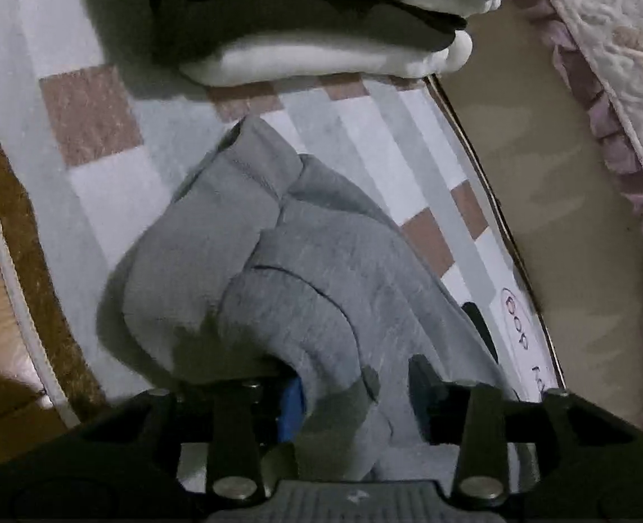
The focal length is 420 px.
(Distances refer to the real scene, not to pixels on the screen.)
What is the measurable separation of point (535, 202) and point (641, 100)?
0.22 metres

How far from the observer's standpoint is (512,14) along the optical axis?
459 mm

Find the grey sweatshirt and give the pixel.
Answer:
[294,269]

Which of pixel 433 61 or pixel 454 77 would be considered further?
pixel 454 77

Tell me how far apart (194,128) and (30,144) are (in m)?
0.12

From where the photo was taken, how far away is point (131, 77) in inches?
9.55

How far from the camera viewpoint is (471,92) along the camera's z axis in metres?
0.55

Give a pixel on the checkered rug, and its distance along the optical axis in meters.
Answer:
(91,117), 0.219 meters

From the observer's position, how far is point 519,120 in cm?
51.8

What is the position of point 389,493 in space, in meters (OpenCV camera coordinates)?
(0.010, 0.037, 0.059)

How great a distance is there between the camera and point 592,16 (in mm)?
383

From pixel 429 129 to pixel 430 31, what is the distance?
150mm

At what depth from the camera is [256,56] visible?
0.26m

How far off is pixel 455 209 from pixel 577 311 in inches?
10.79

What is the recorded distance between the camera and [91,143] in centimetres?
21.6

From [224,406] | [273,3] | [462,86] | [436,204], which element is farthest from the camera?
[462,86]

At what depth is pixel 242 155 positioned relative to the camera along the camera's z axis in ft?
0.81

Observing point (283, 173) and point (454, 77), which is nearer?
point (283, 173)

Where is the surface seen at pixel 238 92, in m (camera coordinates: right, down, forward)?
(-0.066, -0.131, 0.304)
